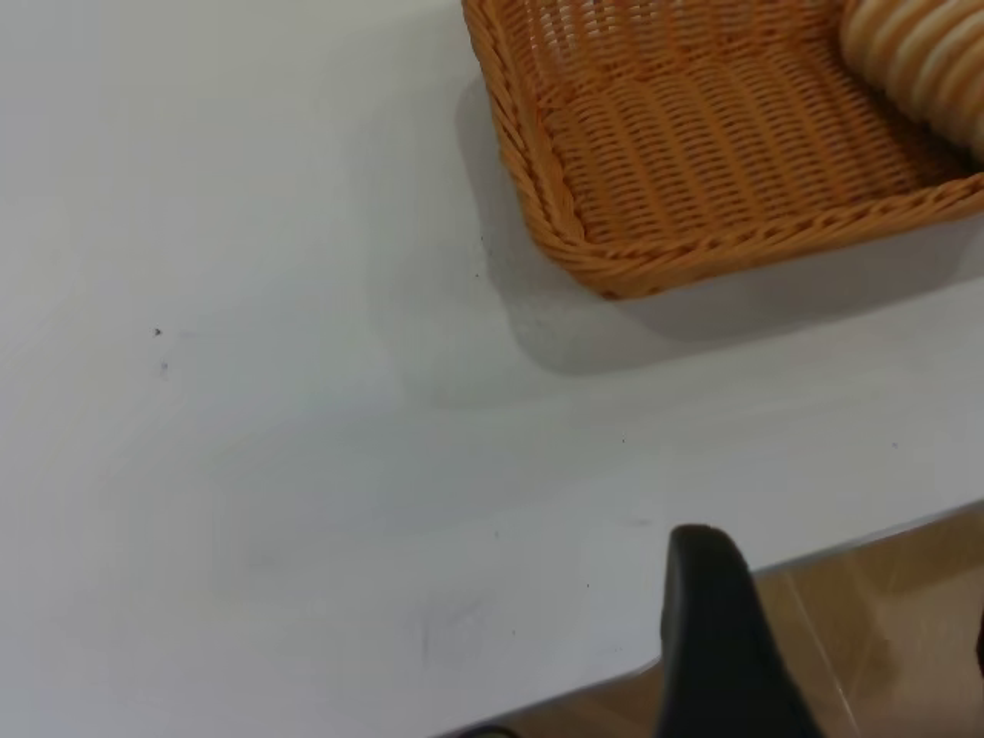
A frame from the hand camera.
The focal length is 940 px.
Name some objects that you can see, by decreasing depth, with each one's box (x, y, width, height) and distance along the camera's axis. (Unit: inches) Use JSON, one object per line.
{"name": "brown wicker basket", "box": [464, 0, 520, 298], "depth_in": 19.9}
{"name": "beige ridged bread", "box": [841, 0, 143, 160], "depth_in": 18.2}

